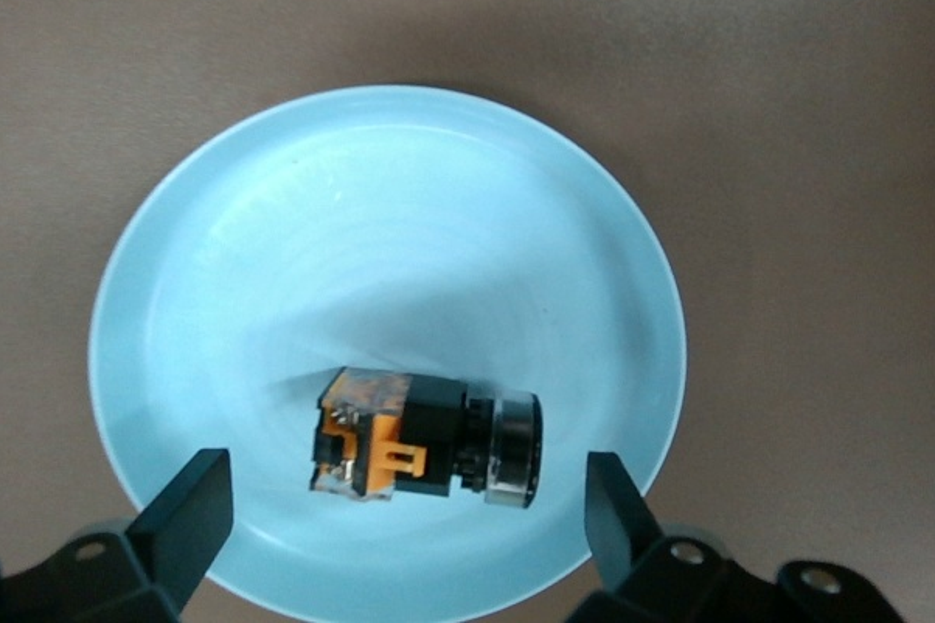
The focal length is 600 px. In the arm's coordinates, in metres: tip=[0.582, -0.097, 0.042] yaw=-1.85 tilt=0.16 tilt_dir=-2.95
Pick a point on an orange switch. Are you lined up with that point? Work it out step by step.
Orange switch: pixel (426, 437)
Going straight down, the gripper lands at: (407, 469)
Offset right in the image ≈ 0.005 m
Offset up in the image ≈ 0.010 m
Image right, in the arm's axes = (cos(yaw), sin(yaw)) = (cos(-1.85), sin(-1.85)) = (-0.276, -0.961)
Image up, in the arm's axes = (-sin(yaw), cos(yaw)) = (0.961, -0.276)
Move = offset right × image right + offset up × image up = 0.005 × (-0.276, -0.961) + 0.010 × (0.961, -0.276) = (0.008, -0.008) m
Goal = tip + move = (0.582, -0.097) + (0.008, -0.008) = (0.590, -0.105) m
Distance to move = √(0.008² + (-0.008)²) = 0.011 m
Lined up (within 0.02 m)? 0.011 < 0.02, so yes
